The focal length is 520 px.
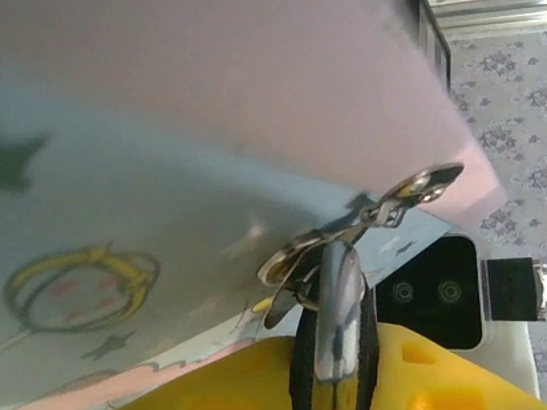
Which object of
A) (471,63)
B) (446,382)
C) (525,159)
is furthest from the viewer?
(471,63)

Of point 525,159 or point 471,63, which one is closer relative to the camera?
point 525,159

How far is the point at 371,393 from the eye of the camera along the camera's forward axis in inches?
2.94

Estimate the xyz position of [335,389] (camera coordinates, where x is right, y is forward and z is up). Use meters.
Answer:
(0.008, 0.067, -0.023)

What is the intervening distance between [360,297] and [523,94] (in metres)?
0.721

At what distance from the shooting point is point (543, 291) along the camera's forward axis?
187mm

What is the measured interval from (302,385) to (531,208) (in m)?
0.671

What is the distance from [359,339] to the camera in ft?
0.238

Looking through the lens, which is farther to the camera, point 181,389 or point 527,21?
point 527,21

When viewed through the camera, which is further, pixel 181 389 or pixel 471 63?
pixel 471 63

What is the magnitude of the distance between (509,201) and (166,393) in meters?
0.683

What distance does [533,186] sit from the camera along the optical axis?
661mm

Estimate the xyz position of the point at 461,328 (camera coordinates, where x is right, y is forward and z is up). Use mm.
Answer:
(68, 186, -45)

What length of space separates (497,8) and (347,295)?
0.768 m

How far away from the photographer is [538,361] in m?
0.617

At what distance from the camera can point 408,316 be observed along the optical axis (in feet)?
0.644

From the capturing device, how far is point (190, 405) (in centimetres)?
7.3

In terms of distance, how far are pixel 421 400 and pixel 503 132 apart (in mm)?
702

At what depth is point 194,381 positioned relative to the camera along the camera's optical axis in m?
0.076

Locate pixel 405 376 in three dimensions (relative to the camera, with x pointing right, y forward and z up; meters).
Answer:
(0.019, 0.075, -0.025)

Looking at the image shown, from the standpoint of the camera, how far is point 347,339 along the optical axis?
0.069m

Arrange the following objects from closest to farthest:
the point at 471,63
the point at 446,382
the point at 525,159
1. the point at 446,382
2. the point at 525,159
3. the point at 471,63
